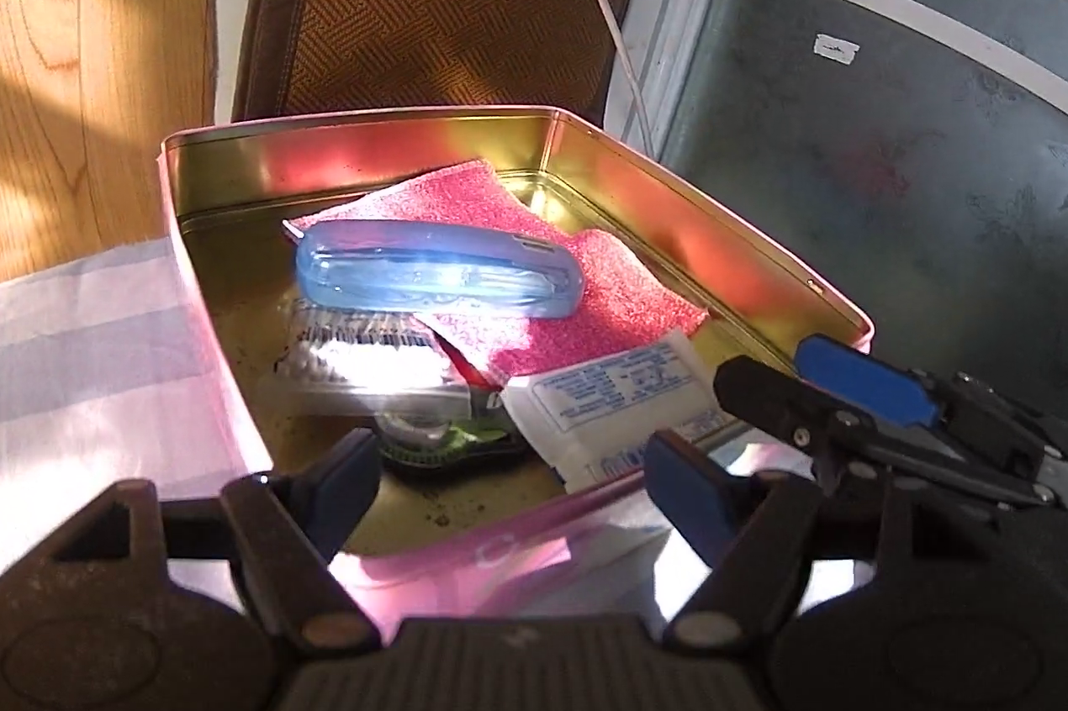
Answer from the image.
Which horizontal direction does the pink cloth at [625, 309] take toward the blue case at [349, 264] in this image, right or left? left
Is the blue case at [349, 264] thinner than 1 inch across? No.
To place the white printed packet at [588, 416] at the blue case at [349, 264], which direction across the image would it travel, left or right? left
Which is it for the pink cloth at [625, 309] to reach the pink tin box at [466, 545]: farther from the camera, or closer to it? closer
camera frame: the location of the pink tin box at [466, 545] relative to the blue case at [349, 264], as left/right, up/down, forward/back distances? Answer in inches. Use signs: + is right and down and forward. [+2.5, +3.1, -5.0]
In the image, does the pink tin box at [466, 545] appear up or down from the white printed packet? down
